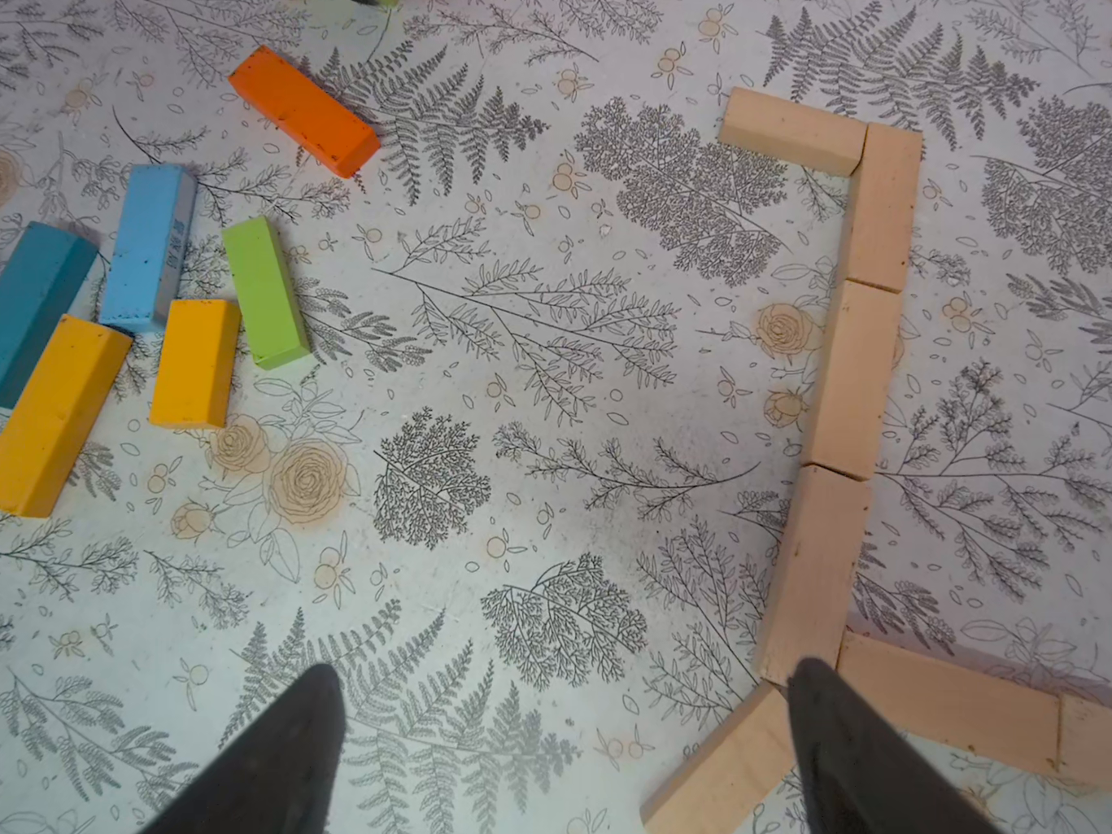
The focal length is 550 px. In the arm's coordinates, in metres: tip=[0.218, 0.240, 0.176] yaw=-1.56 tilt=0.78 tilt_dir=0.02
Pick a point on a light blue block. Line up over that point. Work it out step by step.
Light blue block: at (141, 246)
Going straight down, the gripper lands at: (568, 626)
Gap right in the image ≈ -0.225 m
Gap up in the image ≈ 0.173 m
Image right, in the arm's axes = (cos(yaw), sin(yaw)) = (cos(-1.56), sin(-1.56)) = (0.011, -1.000)
Image up, in the arm's axes = (-sin(yaw), cos(yaw)) = (1.000, 0.011)
Move = gap right · image right + gap up · image up = -0.225 · (0.011, -1.000) + 0.173 · (1.000, 0.011) = (0.171, 0.227) m
Target = tip + move = (0.218, 0.240) + (0.171, 0.227) = (0.389, 0.467) m
Distance to move = √(0.171² + 0.227²) = 0.284 m
Lined up before moving (within 0.02 m)? 0.284 ≥ 0.02, so no
